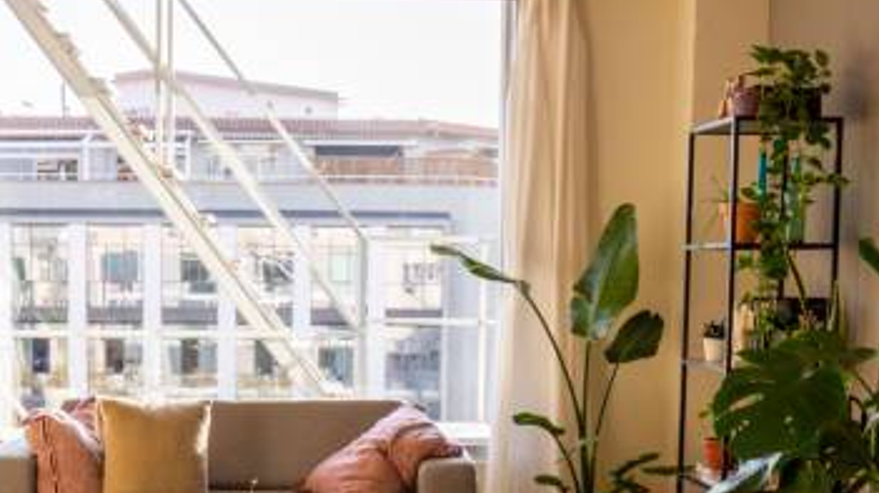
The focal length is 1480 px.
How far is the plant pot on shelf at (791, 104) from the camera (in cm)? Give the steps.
Edges: (757, 103), (824, 105)
True span ≈ 22.2 cm
Span in pixels = sqrt((824 - 757)^2 + (105 - 103)^2) = 67 px
Depth = focal length * true span / span in pixels = 1480 * 22.2 / 67 = 490.4 cm
